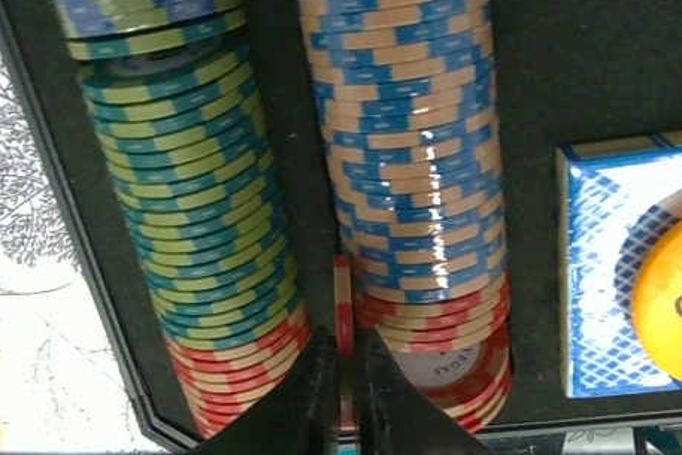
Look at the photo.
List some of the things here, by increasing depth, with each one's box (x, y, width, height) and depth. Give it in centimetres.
- green poker chip: [67, 7, 179, 53], 12.5 cm
- green poker chip: [79, 36, 172, 70], 13.0 cm

